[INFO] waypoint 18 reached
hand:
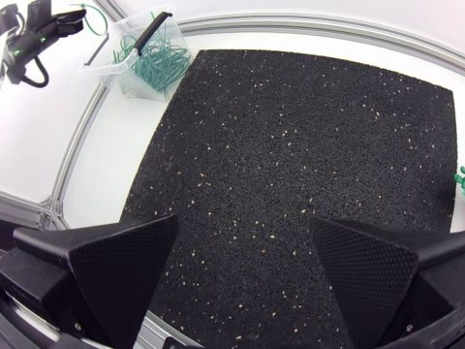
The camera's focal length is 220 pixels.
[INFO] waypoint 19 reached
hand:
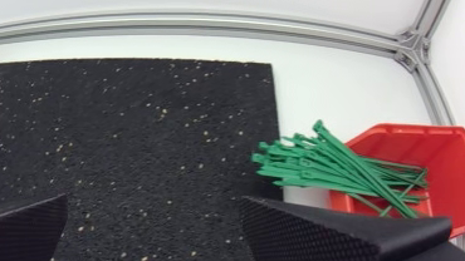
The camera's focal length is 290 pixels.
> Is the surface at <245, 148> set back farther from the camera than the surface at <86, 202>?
yes
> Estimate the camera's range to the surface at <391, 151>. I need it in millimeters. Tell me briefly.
About 340 millimeters from the camera.
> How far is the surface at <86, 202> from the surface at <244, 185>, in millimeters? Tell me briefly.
approx 209 millimeters
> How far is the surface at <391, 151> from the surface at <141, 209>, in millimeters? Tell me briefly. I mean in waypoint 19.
335 millimeters
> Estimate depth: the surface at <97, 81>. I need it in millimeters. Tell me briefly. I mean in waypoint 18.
Estimated at 623 millimeters.
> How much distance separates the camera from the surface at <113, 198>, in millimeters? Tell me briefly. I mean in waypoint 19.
Roughly 336 millimeters.
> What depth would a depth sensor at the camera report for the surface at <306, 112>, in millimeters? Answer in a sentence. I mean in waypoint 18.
That's 349 millimeters.
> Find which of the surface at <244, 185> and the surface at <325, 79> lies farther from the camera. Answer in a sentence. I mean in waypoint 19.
I think the surface at <325, 79>.
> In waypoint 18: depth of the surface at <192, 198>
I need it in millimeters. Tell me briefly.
Estimated at 383 millimeters.
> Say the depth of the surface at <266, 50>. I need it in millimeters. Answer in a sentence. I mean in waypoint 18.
It's roughly 420 millimeters from the lens.
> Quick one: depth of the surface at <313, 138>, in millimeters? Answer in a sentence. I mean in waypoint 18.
Its depth is about 333 millimeters.
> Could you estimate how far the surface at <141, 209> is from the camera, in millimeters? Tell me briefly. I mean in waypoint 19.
335 millimeters or so.
